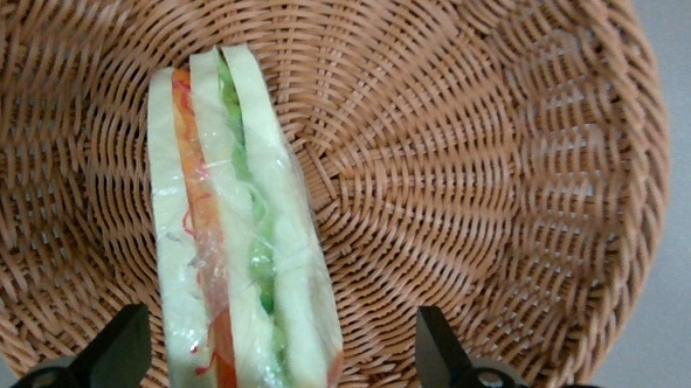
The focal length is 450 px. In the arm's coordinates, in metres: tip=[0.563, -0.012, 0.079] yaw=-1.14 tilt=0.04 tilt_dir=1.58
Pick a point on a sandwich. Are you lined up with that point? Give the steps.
Sandwich: at (241, 267)
Going straight down, the gripper lands at: (286, 312)
Error right in the image ≈ -0.011 m
Error up in the image ≈ 0.026 m
Image right, in the arm's axes = (cos(yaw), sin(yaw)) = (cos(-1.14), sin(-1.14)) = (0.418, -0.909)
Image up, in the arm's axes = (-sin(yaw), cos(yaw)) = (0.909, 0.418)
Move = error right × image right + error up × image up = -0.011 × (0.418, -0.909) + 0.026 × (0.909, 0.418) = (0.019, 0.021) m
Goal = tip + move = (0.563, -0.012) + (0.019, 0.021) = (0.582, 0.009) m
Length of the move = √(0.019² + 0.021²) = 0.028 m
Lined up (within 0.02 m)? 0.028 ≥ 0.02, so no
